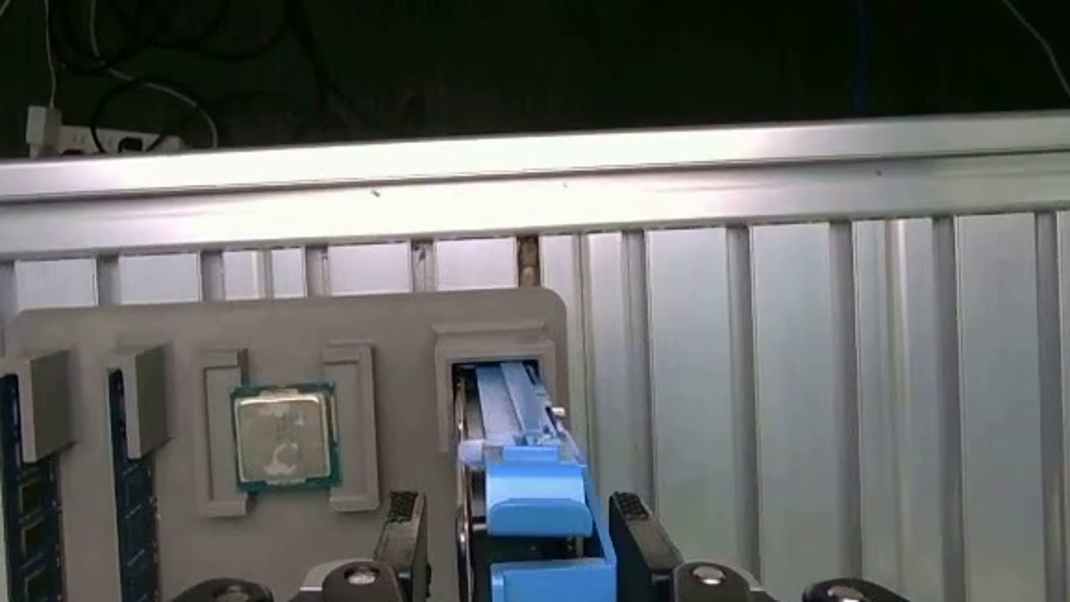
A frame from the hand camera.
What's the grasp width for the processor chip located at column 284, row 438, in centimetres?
3.7 centimetres.
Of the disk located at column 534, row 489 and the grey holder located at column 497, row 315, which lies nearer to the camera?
The disk.
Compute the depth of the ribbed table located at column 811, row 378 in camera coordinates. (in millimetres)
279 millimetres.
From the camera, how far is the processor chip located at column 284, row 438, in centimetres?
25.7 centimetres.
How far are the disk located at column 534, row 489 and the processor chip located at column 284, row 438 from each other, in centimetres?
15.8 centimetres.
